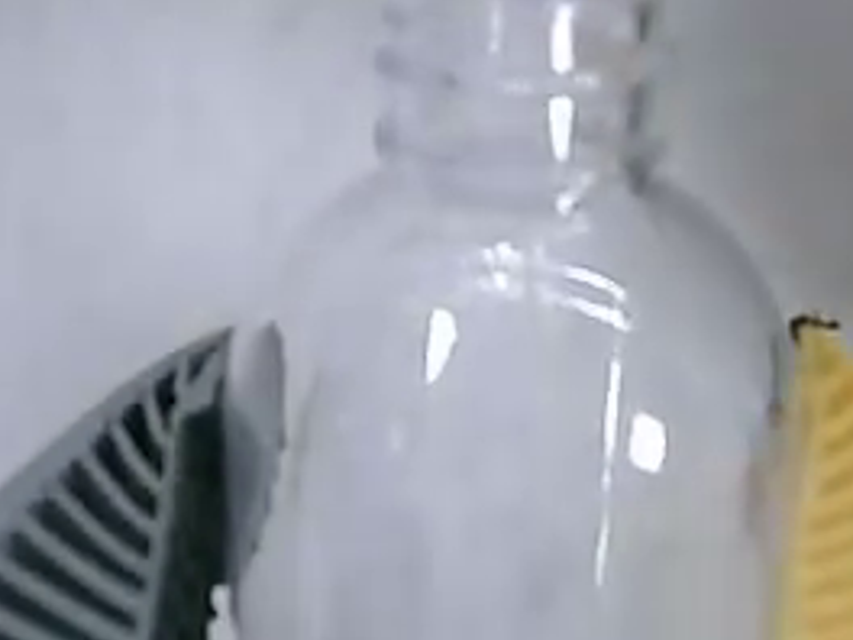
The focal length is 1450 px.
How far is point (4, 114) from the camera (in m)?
0.165
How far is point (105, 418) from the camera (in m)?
0.114
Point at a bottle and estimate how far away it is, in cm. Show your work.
Location: (508, 631)
Edge pixels: (288, 433), (765, 448)
Span in the image = √((765 − 288)² + (448 − 433)²) = 477 px
Real span ≈ 3.7 cm
Depth = focal length × real span ÷ span in the image = 1450 × 3.7 ÷ 477 = 11.2 cm
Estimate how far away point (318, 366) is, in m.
0.116
